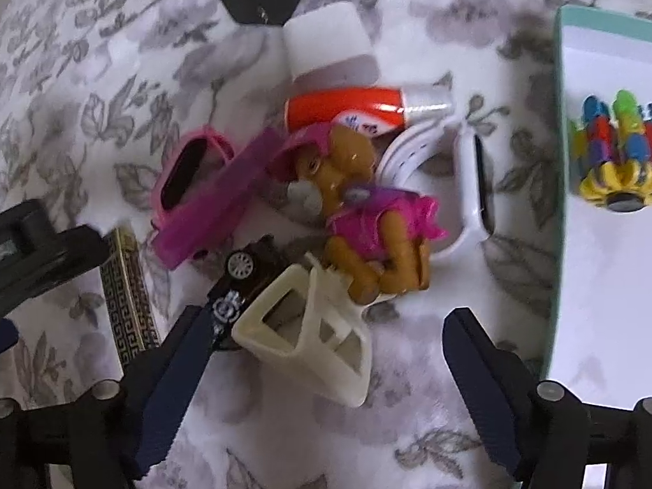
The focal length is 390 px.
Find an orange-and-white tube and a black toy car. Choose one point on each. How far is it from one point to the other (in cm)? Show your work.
Orange-and-white tube: pixel (375, 112), depth ~ 16.3 cm
Black toy car: pixel (251, 268), depth ~ 14.6 cm
Offset across the image ~ 8.0 cm
Depth offset = 16.3 - 14.6 = 1.7 cm
Total distance = sqrt(offset across the image**2 + depth offset**2) = sqrt(8.0**2 + 1.7**2) = 8.2 cm
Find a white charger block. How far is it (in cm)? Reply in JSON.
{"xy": [329, 46], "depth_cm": 17.5}
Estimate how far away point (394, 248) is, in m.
0.123
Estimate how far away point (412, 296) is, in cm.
15.5
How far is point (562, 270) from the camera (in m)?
0.118
